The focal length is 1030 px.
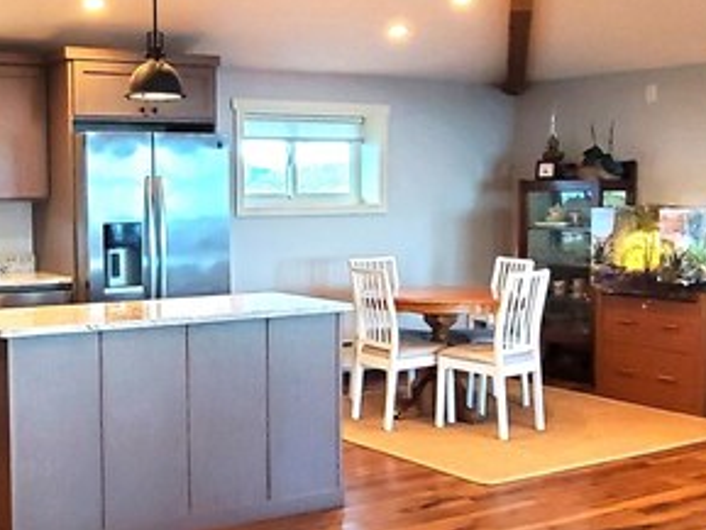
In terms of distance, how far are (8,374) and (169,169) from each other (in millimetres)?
2443

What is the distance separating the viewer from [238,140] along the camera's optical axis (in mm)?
7274

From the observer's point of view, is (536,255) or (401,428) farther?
(536,255)

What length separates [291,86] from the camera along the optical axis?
7.49 meters

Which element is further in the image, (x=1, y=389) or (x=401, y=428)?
(x=401, y=428)

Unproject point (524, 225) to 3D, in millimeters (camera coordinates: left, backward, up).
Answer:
(-1318, -8155, 299)

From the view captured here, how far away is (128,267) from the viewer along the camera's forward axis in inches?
234

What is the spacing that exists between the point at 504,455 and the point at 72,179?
2.88m

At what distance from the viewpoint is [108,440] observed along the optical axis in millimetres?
4026

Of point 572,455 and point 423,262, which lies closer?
point 572,455

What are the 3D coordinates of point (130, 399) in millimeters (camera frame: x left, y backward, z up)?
(894, -4058, -540)

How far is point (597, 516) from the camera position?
459 cm

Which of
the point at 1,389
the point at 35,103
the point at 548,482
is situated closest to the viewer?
the point at 1,389

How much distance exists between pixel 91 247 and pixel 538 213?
3.67 metres

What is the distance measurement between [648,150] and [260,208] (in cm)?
284

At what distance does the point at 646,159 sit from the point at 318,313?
3.99 metres

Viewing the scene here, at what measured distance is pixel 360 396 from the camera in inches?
260

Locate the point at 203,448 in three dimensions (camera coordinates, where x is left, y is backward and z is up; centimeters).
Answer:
(63, -427, -77)

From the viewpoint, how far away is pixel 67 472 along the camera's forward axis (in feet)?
12.9

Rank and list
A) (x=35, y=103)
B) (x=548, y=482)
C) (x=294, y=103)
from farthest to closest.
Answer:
(x=294, y=103) → (x=35, y=103) → (x=548, y=482)

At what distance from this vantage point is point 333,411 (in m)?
4.64

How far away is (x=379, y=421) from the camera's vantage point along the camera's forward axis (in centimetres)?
644

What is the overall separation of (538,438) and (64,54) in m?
3.51
